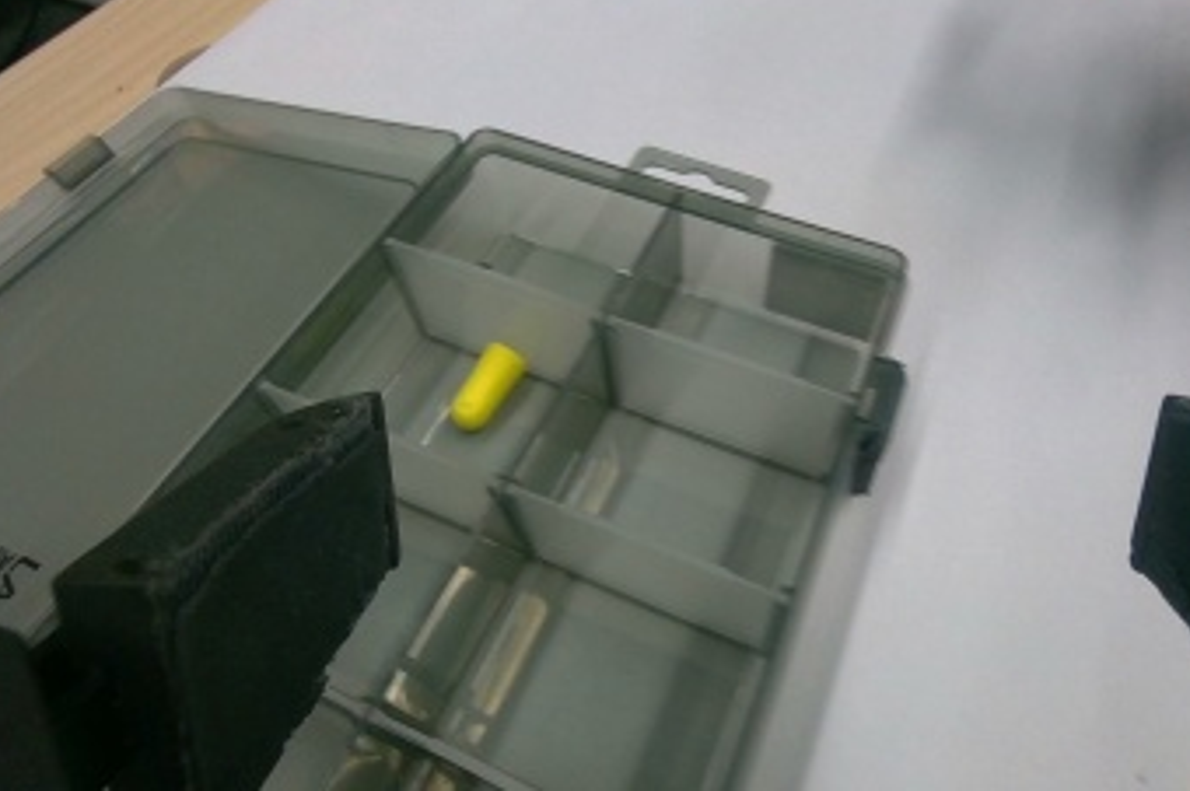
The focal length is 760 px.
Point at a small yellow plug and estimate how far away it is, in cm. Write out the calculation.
Location: (498, 372)
Opposite edges: (459, 428), (510, 352)
Span in the image = √((510 - 459)² + (428 - 352)²) = 92 px
Real span ≈ 2.5 cm
Depth = focal length × real span / span in the image = 760 × 2.5 / 92 = 20.7 cm
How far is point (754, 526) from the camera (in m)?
0.200
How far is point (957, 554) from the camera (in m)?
0.199
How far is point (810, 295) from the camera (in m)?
0.223
